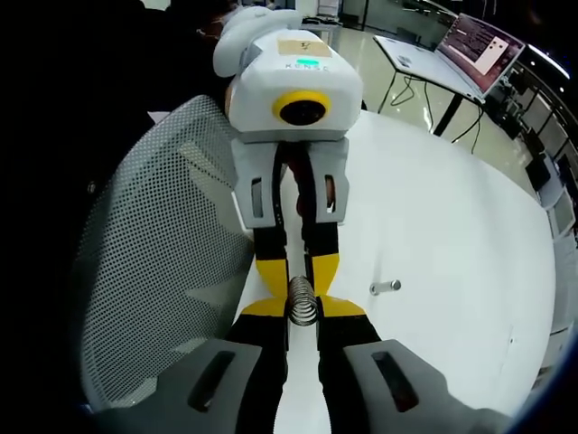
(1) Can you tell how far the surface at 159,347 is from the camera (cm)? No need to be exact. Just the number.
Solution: 13
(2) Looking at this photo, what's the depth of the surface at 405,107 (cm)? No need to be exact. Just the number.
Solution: 158
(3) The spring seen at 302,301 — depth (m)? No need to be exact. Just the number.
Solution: 0.11
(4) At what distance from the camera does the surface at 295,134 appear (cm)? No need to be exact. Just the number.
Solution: 11
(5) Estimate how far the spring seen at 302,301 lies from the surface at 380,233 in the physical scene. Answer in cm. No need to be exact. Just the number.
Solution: 18
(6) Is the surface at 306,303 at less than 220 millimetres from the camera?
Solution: yes
